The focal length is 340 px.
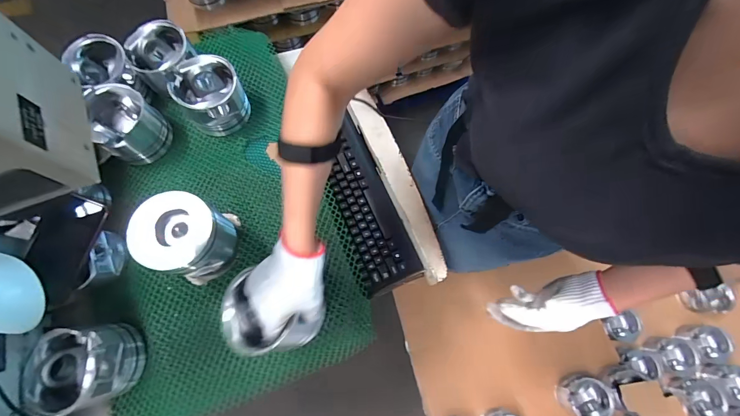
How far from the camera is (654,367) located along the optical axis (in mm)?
1082

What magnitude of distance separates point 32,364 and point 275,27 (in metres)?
0.971

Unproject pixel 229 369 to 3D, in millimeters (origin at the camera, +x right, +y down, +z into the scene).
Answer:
(-221, 253, 530)

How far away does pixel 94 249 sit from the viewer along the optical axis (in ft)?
1.776

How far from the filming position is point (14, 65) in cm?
20.3

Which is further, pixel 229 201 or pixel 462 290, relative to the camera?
pixel 462 290

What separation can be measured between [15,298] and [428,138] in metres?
0.683

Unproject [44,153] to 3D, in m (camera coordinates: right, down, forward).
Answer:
(-0.191, -0.032, 0.199)

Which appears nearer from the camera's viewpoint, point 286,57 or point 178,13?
point 286,57

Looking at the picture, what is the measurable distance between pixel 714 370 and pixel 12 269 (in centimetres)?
174.1

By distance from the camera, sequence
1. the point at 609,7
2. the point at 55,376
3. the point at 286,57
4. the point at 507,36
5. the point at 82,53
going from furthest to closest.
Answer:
the point at 286,57, the point at 82,53, the point at 55,376, the point at 507,36, the point at 609,7

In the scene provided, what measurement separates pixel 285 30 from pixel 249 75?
0.436 meters

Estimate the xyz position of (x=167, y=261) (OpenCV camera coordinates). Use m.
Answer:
(-0.275, 0.073, 0.461)

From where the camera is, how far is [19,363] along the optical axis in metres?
0.469

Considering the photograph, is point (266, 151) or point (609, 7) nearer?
point (609, 7)

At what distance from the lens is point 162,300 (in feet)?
1.816

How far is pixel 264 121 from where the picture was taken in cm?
66.7

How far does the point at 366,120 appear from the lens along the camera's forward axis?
0.765 meters

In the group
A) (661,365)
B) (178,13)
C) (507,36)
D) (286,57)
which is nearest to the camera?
(507,36)

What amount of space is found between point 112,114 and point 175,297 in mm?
355

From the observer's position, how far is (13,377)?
0.458m

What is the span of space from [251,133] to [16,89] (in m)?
0.465

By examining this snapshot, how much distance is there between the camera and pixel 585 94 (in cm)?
20.4
